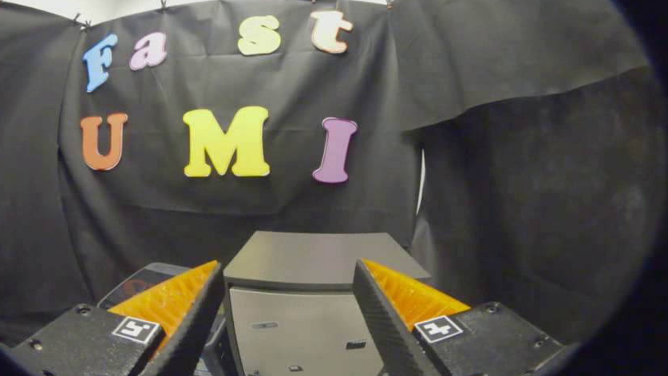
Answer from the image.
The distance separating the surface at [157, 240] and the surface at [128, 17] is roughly 144.4 cm.
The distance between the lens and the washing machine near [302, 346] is 32.8 cm.
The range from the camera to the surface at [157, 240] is 96.6 cm.
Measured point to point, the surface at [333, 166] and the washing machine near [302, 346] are 80.4 cm apart.
